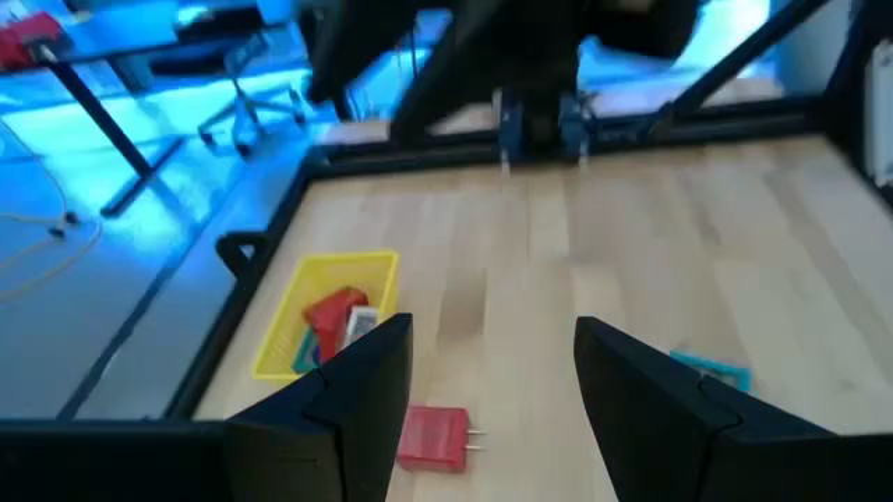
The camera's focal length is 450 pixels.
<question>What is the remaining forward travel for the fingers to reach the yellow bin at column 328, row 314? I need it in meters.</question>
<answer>0.321 meters.</answer>
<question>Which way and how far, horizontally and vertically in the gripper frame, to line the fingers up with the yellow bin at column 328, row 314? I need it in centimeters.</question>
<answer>13.8 centimeters to the left, 16.1 centimeters down.</answer>
